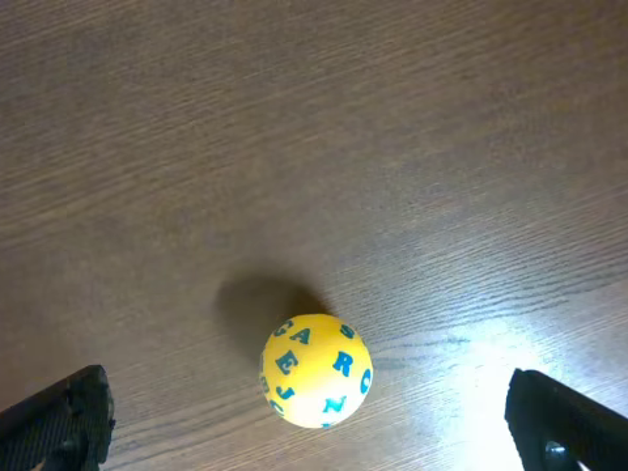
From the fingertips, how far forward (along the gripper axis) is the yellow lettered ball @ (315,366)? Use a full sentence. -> Along where the gripper points, the separation between its tips and the yellow lettered ball @ (315,366) is 10.5 cm.
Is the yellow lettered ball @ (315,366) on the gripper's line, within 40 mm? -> No
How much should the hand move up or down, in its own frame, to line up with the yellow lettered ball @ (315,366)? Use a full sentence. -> The up/down offset of the yellow lettered ball @ (315,366) from the tool axis, in the gripper frame, is 8.8 cm down.
